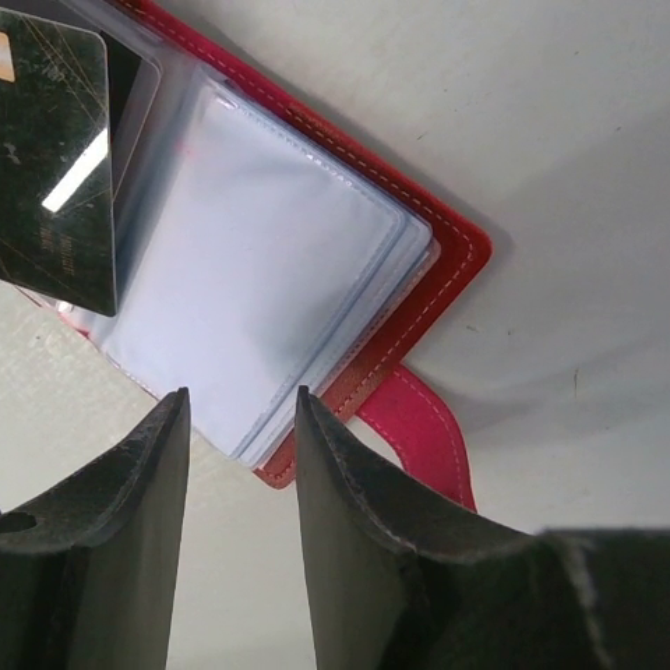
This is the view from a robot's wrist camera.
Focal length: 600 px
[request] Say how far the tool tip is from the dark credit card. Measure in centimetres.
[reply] 8.0 cm
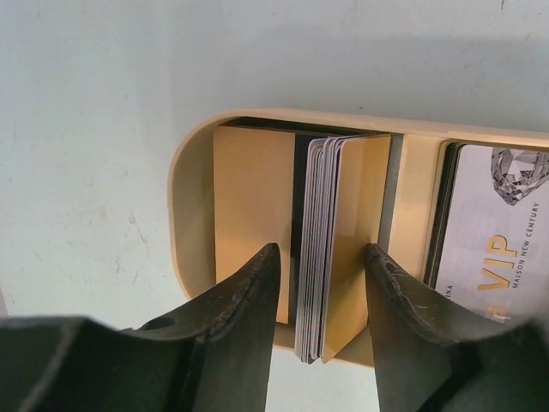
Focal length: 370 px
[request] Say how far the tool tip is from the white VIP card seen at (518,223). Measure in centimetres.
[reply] 8.2 cm
